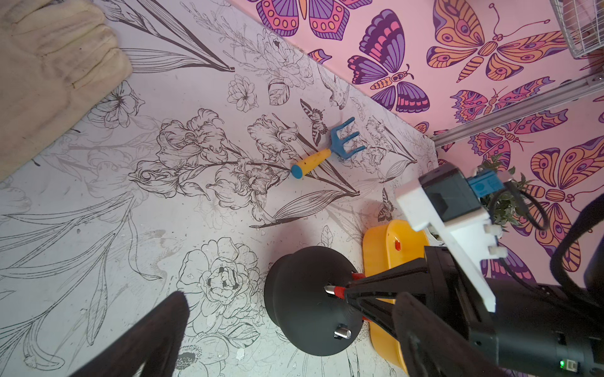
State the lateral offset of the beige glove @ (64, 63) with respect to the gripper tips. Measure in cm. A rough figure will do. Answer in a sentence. The lateral move that lines the hand up with the beige glove @ (64, 63) is 24 centimetres left.
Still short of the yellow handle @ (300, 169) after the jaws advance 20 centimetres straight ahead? yes
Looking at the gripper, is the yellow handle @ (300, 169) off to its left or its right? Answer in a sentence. To center on the yellow handle @ (300, 169), the arm must translate right.
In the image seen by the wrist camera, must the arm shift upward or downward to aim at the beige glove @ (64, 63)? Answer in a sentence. Judging by the wrist camera, the tool tip reaches alignment with the beige glove @ (64, 63) by moving up.
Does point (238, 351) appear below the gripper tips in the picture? Yes.
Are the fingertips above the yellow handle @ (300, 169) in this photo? No.
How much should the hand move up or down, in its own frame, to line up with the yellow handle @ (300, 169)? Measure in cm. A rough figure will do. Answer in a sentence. The up/down offset of the yellow handle @ (300, 169) from the tool axis, in the end effector's frame, is 5 centimetres down.
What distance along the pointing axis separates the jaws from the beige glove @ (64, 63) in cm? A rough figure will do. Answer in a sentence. The beige glove @ (64, 63) lies ahead of the gripper tips, along the gripper axis, by 19 centimetres.
